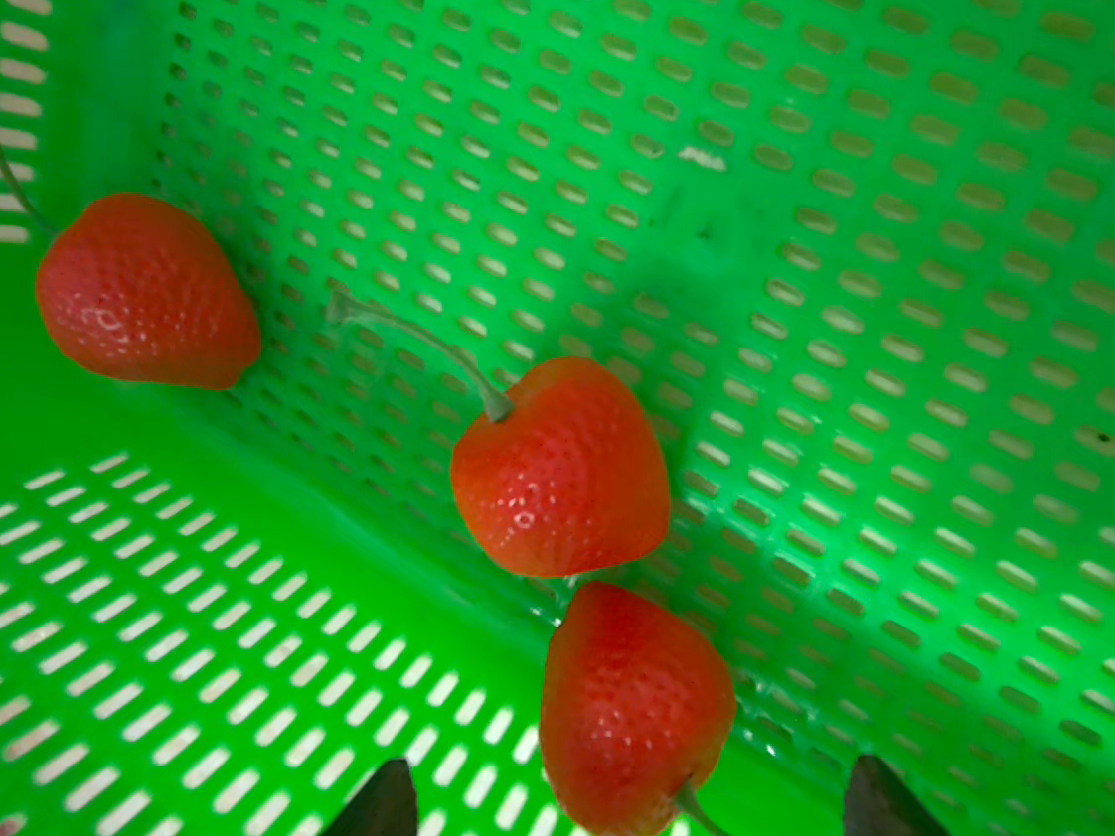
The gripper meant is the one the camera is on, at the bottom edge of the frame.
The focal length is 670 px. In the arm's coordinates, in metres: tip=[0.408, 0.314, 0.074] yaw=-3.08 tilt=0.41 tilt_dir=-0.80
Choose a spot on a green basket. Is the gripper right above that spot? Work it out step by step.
Green basket: at (1033, 181)
Spot straight below the gripper: (699, 609)
Error right in the picture ≈ 0.061 m
Error up in the picture ≈ 0.088 m
Picture right, in the arm's axes = (cos(yaw), sin(yaw)) = (cos(-3.08), sin(-3.08)) = (-0.998, -0.062)
Picture up, in the arm's axes = (-sin(yaw), cos(yaw)) = (0.062, -0.998)
Move = error right × picture right + error up × picture up = 0.061 × (-0.998, -0.062) + 0.088 × (0.062, -0.998) = (-0.055, -0.092) m
Goal = tip + move = (0.408, 0.314) + (-0.055, -0.092) = (0.353, 0.222) m
Distance to move = √((-0.055)² + (-0.092)²) = 0.107 m
Lined up (within 0.02 m)? 0.107 ≥ 0.02, so no
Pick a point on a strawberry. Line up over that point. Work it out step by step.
Strawberry: at (635, 698)
Spot straight below the gripper: (699, 609)
Error right in the picture ≈ -0.011 m
Error up in the picture ≈ -0.012 m
Picture right, in the arm's axes = (cos(yaw), sin(yaw)) = (cos(-3.08), sin(-3.08)) = (-0.998, -0.062)
Picture up, in the arm's axes = (-sin(yaw), cos(yaw)) = (0.062, -0.998)
Move = error right × picture right + error up × picture up = -0.011 × (-0.998, -0.062) + (-0.012) × (0.062, -0.998) = (0.010, 0.013) m
Goal = tip + move = (0.408, 0.314) + (0.010, 0.013) = (0.418, 0.327) m
Distance to move = √(0.010² + 0.013²) = 0.016 m
Lined up before the move (within 0.02 m)? 0.016 < 0.02, so yes
